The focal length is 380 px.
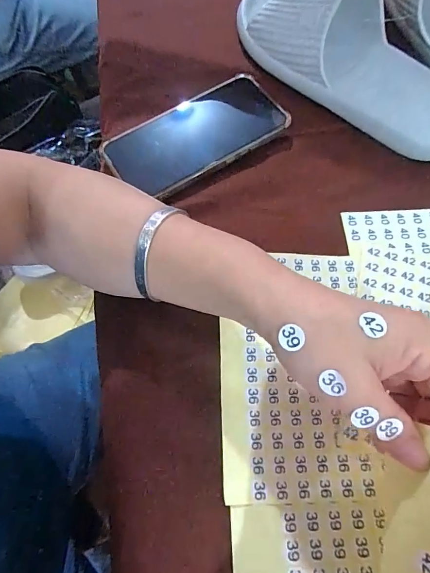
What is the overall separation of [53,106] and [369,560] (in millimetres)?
842

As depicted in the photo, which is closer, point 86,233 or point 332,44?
point 86,233

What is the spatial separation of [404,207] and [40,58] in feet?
2.575

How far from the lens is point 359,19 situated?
33.3 centimetres

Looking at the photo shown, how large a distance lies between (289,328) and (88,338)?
36.9 centimetres

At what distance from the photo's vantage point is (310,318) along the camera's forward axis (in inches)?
7.28

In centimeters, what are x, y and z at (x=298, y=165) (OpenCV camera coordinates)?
(7.4, -11.0, 32.9)

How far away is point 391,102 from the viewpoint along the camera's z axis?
34.3cm

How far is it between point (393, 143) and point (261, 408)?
0.874 feet

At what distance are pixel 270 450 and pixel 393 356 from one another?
111 mm

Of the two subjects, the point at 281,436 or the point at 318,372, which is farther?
the point at 281,436

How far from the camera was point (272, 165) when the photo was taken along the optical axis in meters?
0.326

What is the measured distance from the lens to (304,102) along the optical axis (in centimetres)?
34.8

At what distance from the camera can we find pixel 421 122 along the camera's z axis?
338 mm

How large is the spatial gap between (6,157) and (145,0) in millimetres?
664

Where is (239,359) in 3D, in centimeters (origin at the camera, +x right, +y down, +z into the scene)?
(1.7, 4.9, 26.6)

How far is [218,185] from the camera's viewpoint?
1.029ft

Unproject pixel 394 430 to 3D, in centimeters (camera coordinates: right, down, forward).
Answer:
(8.6, 6.7, 18.6)

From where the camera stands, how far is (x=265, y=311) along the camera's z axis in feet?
0.635

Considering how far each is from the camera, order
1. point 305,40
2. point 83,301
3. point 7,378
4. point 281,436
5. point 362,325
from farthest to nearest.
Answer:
point 83,301, point 7,378, point 305,40, point 281,436, point 362,325

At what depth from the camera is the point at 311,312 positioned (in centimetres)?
18.6

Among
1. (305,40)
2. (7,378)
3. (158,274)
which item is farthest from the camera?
(7,378)
